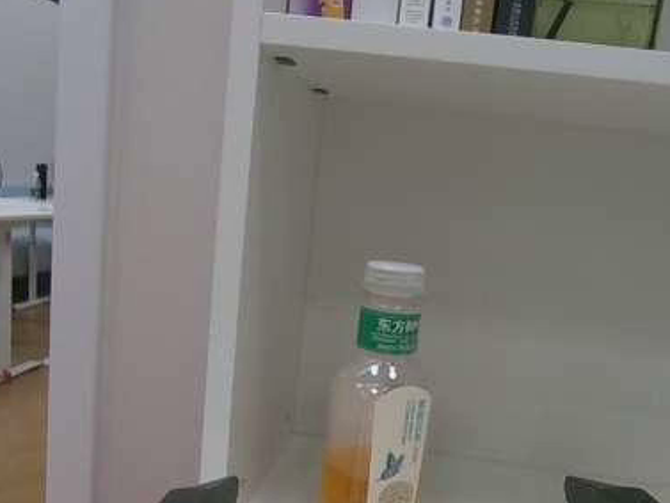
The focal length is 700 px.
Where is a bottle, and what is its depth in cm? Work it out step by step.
Location: (377, 400)
Endpoints: (331, 402), (429, 412)
Size in pixels = sqrt((429 - 331)^2 + (412 - 402)^2) = 99 px
True size: about 6.5 cm
Distance = focal length * true size / size in pixels = 700 * 6.5 / 99 = 46.0 cm
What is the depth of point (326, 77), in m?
0.52
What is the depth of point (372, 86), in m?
0.53
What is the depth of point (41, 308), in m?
4.15
